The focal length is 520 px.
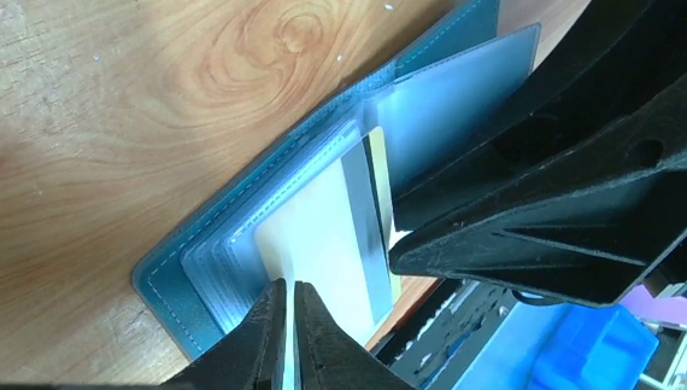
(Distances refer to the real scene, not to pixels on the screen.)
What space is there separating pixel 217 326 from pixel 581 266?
0.130m

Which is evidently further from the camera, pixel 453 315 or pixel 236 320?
pixel 453 315

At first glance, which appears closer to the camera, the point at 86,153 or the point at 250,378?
the point at 250,378

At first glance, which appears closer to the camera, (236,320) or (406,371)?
(236,320)

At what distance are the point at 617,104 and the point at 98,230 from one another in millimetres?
162

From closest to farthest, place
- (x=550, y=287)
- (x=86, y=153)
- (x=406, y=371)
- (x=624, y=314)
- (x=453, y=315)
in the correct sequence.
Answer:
(x=86, y=153), (x=550, y=287), (x=406, y=371), (x=453, y=315), (x=624, y=314)

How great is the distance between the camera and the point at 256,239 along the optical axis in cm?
13.4

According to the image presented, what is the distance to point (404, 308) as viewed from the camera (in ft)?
0.882

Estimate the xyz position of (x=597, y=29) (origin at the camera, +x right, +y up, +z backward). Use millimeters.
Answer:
(77, 50, -171)

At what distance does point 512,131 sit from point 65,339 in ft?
0.483

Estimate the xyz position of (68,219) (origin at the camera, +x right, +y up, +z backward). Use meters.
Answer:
(-0.056, -0.005, -0.101)

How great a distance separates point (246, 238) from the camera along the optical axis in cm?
13.1

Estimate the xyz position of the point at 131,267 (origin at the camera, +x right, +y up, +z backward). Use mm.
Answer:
(-51, -17, -119)

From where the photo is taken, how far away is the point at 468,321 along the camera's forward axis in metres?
0.369

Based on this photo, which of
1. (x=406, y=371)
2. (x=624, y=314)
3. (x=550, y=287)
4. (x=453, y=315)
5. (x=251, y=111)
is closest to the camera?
(x=251, y=111)

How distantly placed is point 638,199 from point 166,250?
143 mm

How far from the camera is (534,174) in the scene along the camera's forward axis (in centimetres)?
16.4

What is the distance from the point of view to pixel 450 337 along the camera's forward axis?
35.1cm

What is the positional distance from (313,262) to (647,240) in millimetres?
105

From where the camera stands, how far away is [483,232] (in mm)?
171

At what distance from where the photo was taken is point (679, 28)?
6.45 inches

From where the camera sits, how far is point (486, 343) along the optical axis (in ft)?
1.424
